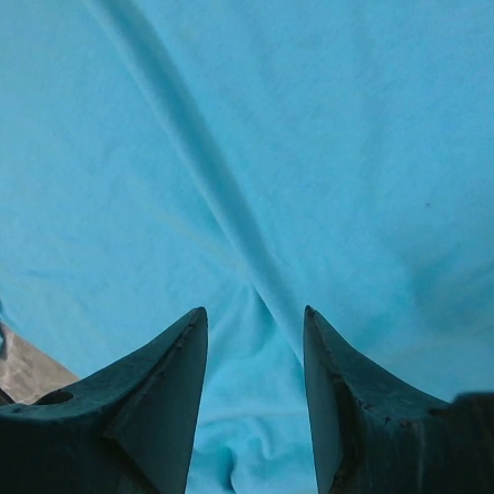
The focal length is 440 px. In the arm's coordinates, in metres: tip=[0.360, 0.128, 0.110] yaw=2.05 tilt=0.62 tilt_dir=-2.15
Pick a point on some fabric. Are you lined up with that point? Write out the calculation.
Fabric: at (125, 164)
Going straight down, the gripper lands at: (321, 242)
Offset right in the image ≈ -0.120 m
Offset up in the image ≈ 0.038 m
Image right, in the arm's axes = (cos(yaw), sin(yaw)) = (cos(2.05), sin(2.05)) = (-0.461, 0.887)
Image up, in the arm's axes = (-sin(yaw), cos(yaw)) = (-0.887, -0.461)
Move = offset right × image right + offset up × image up = -0.120 × (-0.461, 0.887) + 0.038 × (-0.887, -0.461) = (0.022, -0.124) m
Goal = tip + move = (0.360, 0.128) + (0.022, -0.124) = (0.382, 0.004) m
Distance to move = √(0.022² + (-0.124)²) = 0.126 m
Lined up (within 0.02 m)? 0.126 ≥ 0.02, so no
